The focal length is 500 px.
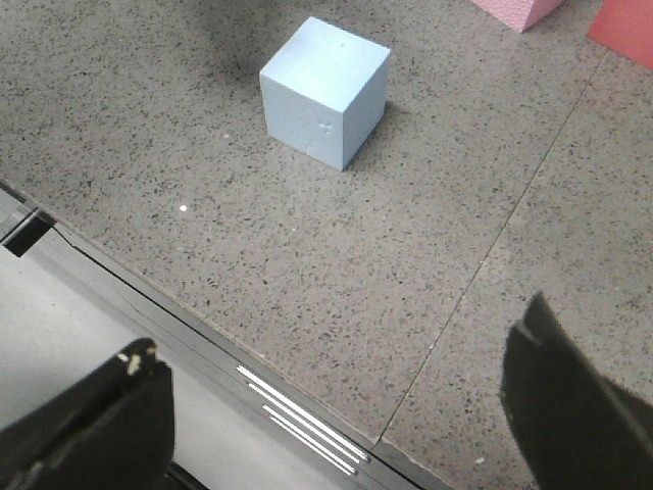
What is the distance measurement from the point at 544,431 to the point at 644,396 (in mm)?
221

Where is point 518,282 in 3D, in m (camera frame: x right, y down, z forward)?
(0.117, 0.029, 0.301)

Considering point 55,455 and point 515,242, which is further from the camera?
point 515,242

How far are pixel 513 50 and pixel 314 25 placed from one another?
0.557 feet

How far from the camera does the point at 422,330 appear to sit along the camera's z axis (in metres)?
0.29

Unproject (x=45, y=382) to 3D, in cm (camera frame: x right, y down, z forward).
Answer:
(-62.3, 33.4, 113.8)

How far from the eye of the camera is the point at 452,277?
0.30 meters

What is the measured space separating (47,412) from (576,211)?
32.1cm

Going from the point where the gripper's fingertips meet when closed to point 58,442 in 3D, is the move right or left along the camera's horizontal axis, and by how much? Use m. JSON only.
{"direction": "left", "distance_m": 0.042}

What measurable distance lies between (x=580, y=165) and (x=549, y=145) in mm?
24

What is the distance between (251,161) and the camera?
1.124 ft

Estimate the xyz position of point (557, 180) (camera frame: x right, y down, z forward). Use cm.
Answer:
(15.5, -3.5, 33.6)

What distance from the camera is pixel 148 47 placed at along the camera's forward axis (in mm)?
394

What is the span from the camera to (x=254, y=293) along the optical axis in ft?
0.98

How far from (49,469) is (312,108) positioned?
253 millimetres

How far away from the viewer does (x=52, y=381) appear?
1139 mm

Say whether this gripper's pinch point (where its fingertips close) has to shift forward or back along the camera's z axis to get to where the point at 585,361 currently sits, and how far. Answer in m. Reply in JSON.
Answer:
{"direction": "back", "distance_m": 0.022}

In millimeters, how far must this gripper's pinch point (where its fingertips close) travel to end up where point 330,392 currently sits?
163

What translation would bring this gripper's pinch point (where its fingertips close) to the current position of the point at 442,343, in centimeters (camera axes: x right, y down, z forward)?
(6.4, 3.0, 16.7)

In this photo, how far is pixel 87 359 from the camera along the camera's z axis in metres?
1.16

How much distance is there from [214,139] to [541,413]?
0.977 ft

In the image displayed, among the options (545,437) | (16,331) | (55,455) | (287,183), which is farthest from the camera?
(16,331)

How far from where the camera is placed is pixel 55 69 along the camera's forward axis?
0.38 m

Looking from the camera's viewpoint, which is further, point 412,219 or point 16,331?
point 16,331

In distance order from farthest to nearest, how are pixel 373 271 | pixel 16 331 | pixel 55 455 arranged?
1. pixel 16 331
2. pixel 373 271
3. pixel 55 455

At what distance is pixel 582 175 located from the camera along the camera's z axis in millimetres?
337

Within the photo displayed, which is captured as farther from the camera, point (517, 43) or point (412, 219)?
point (517, 43)
